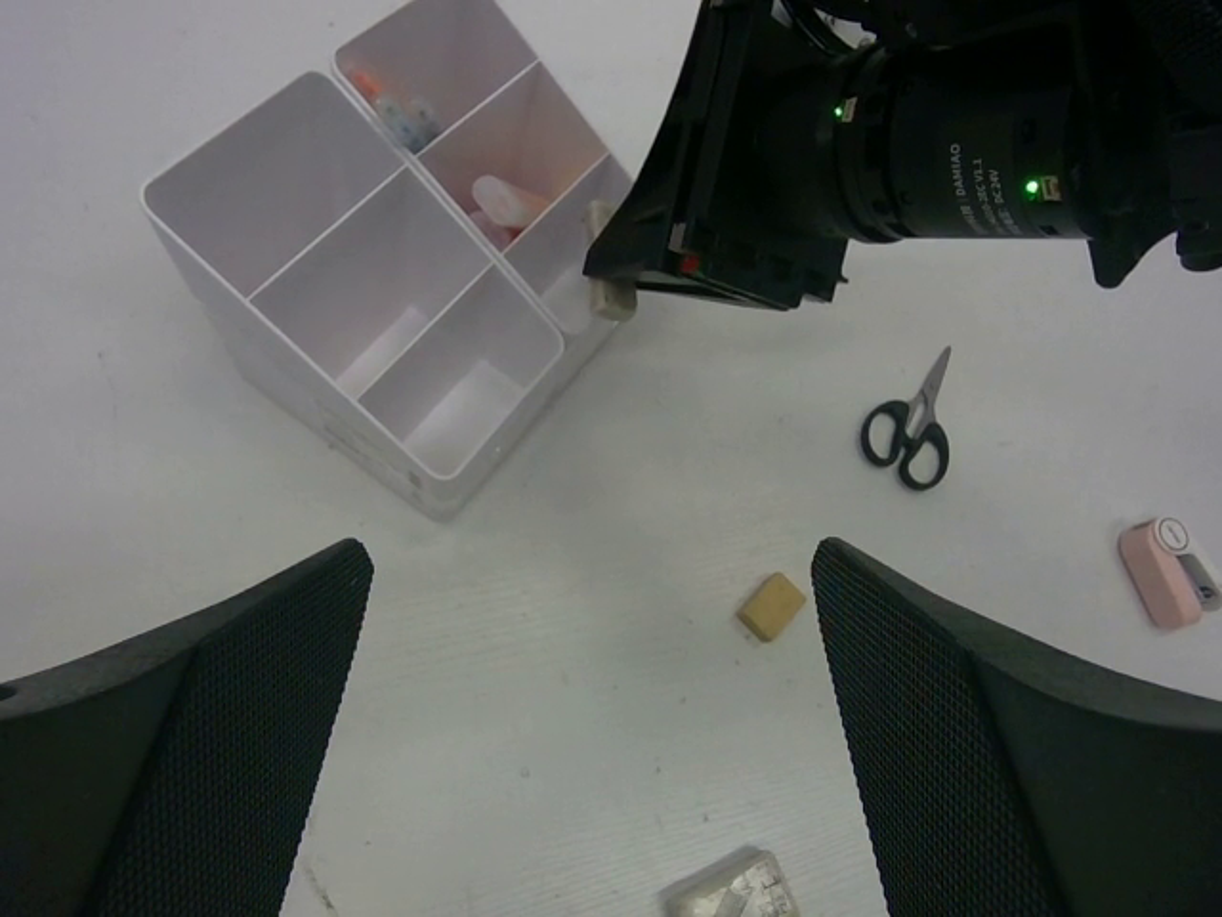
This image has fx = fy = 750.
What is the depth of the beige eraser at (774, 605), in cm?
41.1
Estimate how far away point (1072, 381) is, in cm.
52.3
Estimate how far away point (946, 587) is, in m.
0.439
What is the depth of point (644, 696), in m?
0.378
